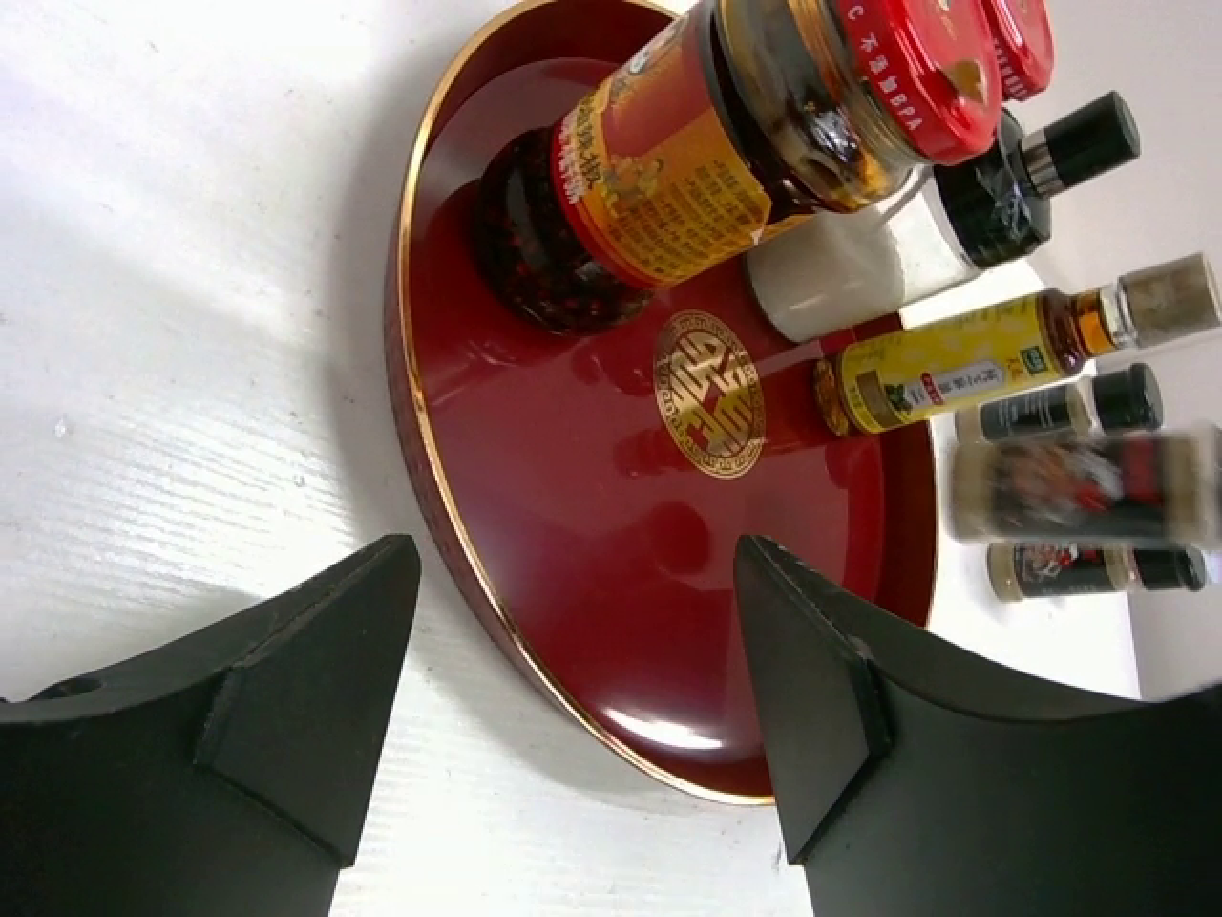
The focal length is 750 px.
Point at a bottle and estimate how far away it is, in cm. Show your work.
Location: (892, 381)
Endpoints: (1005, 302), (1029, 386)
Size in the image = √((1029 − 1005)² + (386 − 302)²) = 87 px
Physical size ≈ 3.6 cm
Distance = focal length × physical size / size in the image = 750 × 3.6 / 87 = 31.0 cm
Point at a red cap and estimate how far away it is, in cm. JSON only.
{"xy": [927, 58], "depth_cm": 14.0}
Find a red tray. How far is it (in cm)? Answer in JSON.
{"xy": [587, 520], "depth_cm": 24.2}
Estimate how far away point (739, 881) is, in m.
0.26
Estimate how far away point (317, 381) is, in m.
0.19
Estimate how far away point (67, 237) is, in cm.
15.8
